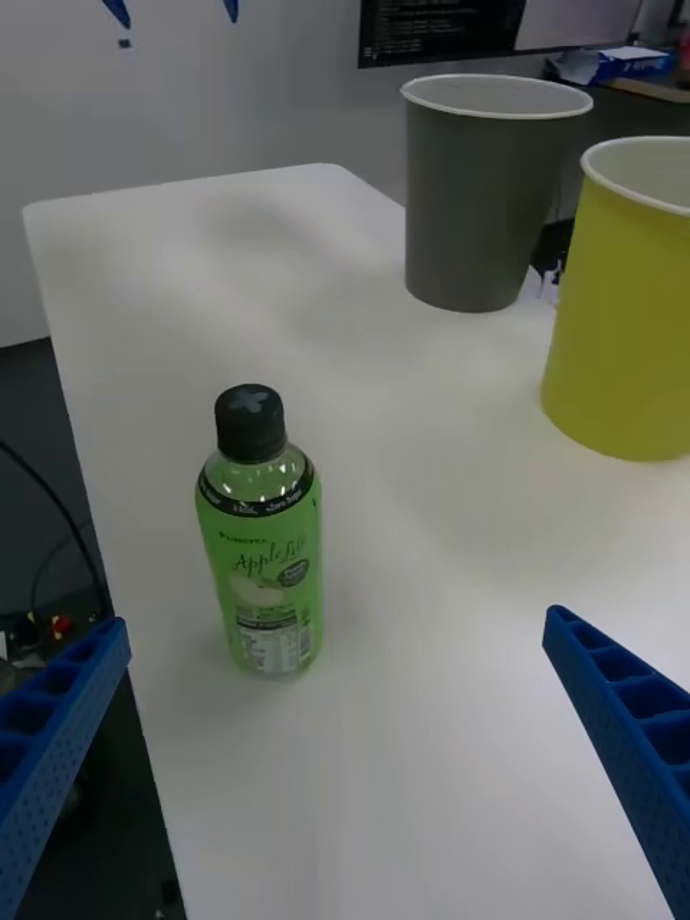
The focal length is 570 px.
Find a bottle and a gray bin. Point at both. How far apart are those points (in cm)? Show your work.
Bottle: pixel (259, 512), depth ~ 25.7 cm
Gray bin: pixel (482, 174), depth ~ 59.3 cm
Gap across the image ~ 37.9 cm
Depth gap = 59.3 - 25.7 = 33.6 cm
Straight-line distance = sqrt(gap across the image**2 + depth gap**2) = sqrt(37.9**2 + 33.6**2) = 50.6 cm
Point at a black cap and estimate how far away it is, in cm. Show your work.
Pixel: (247, 423)
Edges: (246, 384), (253, 461)
Size in pixels = sqrt((253 - 246)**2 + (461 - 384)**2) = 77 px
Actual size ~ 3.5 cm
Distance from the camera = focal length * actual size / size in pixels = 570 * 3.5 / 77 = 25.9 cm
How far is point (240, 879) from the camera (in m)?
0.285
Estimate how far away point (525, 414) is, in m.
0.572
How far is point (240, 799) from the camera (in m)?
0.311
